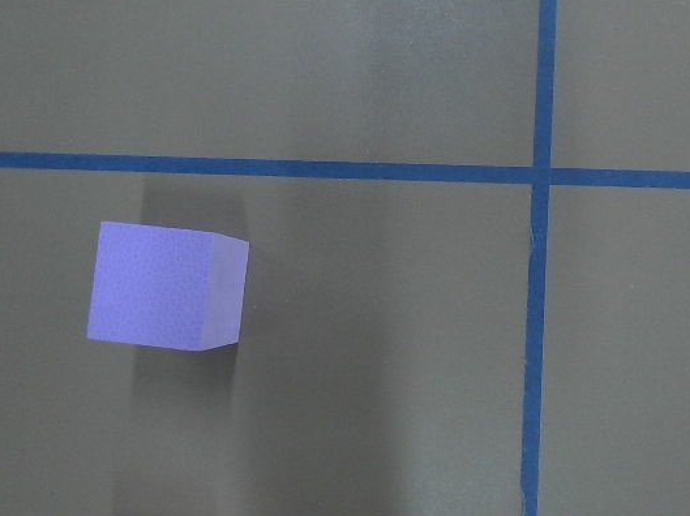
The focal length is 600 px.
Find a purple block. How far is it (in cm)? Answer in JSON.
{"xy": [167, 283], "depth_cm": 30.3}
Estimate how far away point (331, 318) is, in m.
0.358
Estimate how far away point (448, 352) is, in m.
0.352
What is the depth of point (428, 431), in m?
0.351
